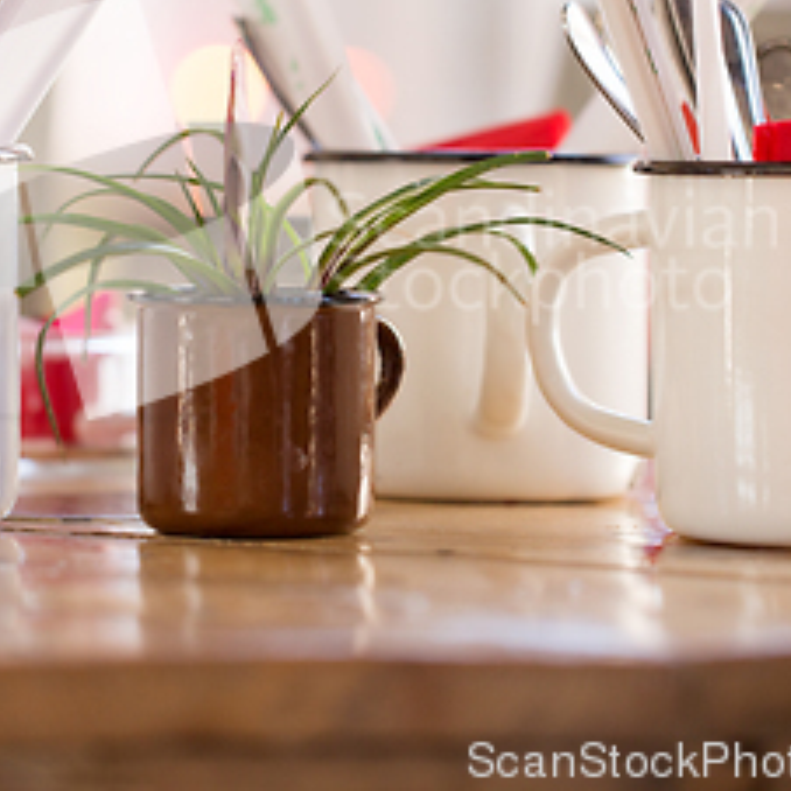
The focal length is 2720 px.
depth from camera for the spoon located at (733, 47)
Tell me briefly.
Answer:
Estimated at 25.1 inches.
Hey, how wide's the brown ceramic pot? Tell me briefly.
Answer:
About 2.4 inches across.
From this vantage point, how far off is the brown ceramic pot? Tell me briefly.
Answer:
Around 24.1 inches.
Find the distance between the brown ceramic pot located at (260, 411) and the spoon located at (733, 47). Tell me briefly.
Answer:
Somewhere around 5.5 inches.
